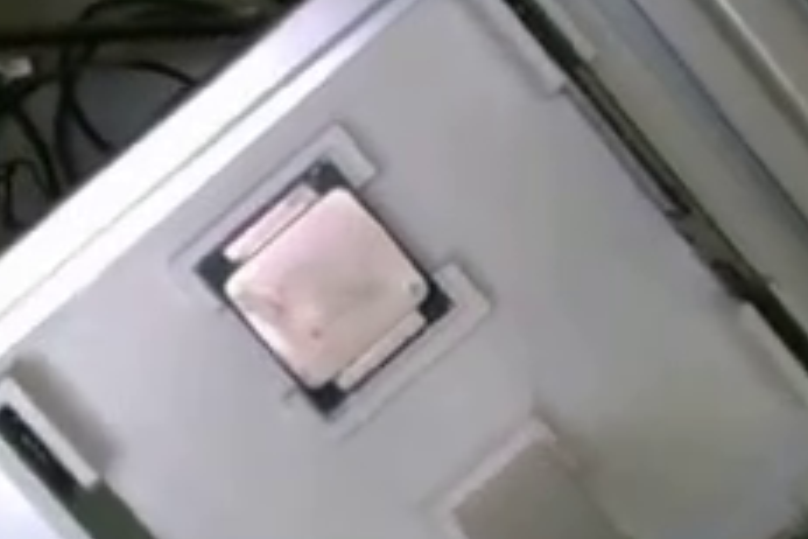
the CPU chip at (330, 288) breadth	52 mm.
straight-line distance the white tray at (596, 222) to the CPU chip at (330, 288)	77 mm.
